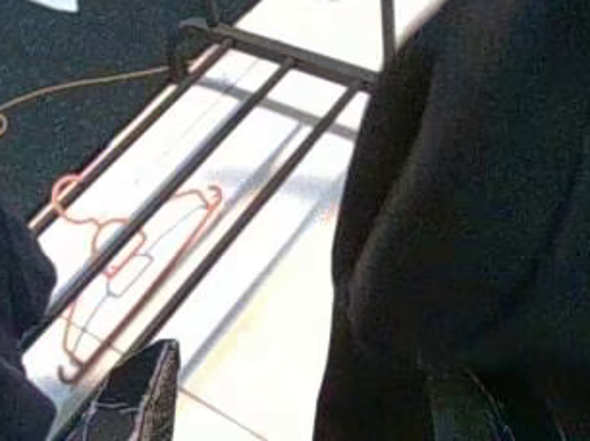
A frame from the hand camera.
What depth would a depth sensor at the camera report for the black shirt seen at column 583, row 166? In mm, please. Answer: Roughly 83 millimetres.
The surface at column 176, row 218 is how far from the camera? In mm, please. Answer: Roughly 1015 millimetres.
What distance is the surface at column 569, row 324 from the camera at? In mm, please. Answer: Roughly 88 millimetres.
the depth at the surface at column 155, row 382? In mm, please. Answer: Roughly 90 millimetres.
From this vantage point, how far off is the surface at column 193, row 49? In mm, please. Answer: Roughly 1155 millimetres.
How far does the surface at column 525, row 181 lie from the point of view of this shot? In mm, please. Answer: Roughly 82 millimetres.
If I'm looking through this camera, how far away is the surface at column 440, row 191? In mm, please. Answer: Roughly 80 millimetres.
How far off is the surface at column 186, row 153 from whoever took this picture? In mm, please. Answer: Roughly 1098 millimetres.
